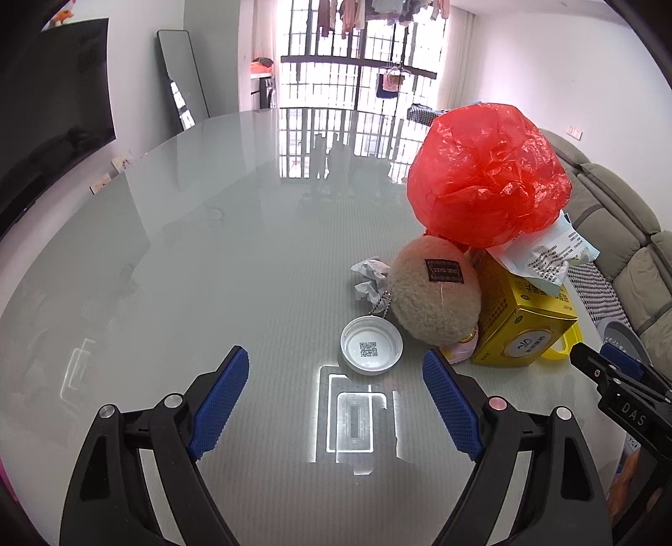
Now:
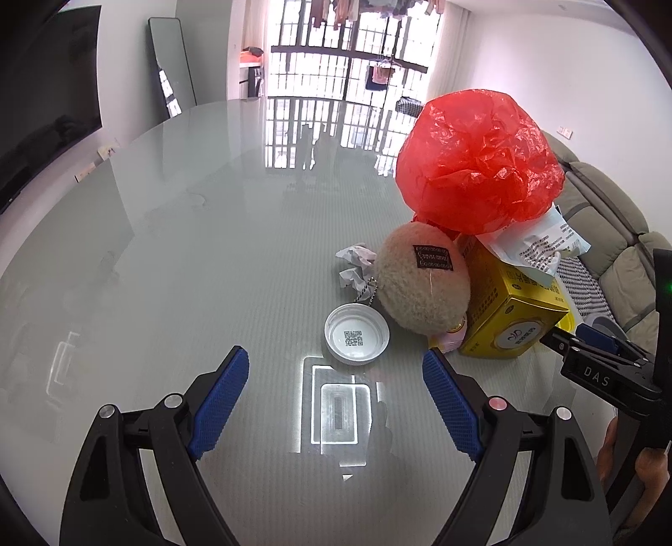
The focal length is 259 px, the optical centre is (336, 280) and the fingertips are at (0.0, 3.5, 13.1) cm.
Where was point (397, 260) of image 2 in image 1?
[409, 274]
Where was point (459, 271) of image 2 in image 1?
[470, 283]
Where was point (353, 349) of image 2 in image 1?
[368, 360]
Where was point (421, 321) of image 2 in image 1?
[432, 332]
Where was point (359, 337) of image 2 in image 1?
[374, 348]
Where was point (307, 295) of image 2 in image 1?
[324, 307]
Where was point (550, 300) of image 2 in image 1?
[559, 309]
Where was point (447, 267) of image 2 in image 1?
[458, 280]
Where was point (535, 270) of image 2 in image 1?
[543, 281]
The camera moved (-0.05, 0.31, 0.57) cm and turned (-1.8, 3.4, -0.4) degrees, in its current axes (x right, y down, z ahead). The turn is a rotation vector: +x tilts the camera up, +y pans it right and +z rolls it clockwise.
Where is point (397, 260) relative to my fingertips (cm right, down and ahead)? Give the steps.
In image 1: (409, 274)
Lens distortion: small
With the camera's turn undone = (409, 274) rotated by (1.8, -3.4, 0.4) degrees = (393, 266)
Shift in y = 266 - 260 = 6 px, too small to triangulate
Depth by eye ~ 13.9 cm
Right of the camera = (x - centre x) * depth / focal length = (397 - 336) * 13.9 / 259 = 3.3 cm
Down from the camera = (y - centre y) * depth / focal length = (260 - 280) * 13.9 / 259 = -1.1 cm
From the fingertips = (right, down, depth) - fingertips = (3.3, -1.1, 13.9) - (0.0, 3.5, 13.1) = (3.3, -4.6, 0.8) cm
Between the fingers? no
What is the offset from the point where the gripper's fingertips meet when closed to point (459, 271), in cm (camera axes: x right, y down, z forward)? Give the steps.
In image 1: (470, 283)
Lens distortion: small
With the camera's turn undone = (470, 283) rotated by (1.8, -3.4, 0.4) degrees = (451, 276)
Shift in x = 451 - 459 = -8 px, too small to triangulate
Depth by eye ~ 14.0 cm
Right of the camera ~ 7.2 cm
Down from the camera ~ -0.5 cm
From the fingertips = (right, down, depth) - fingertips = (7.2, -0.5, 14.0) - (0.0, 3.5, 13.1) = (7.2, -4.0, 0.9) cm
Between the fingers? no
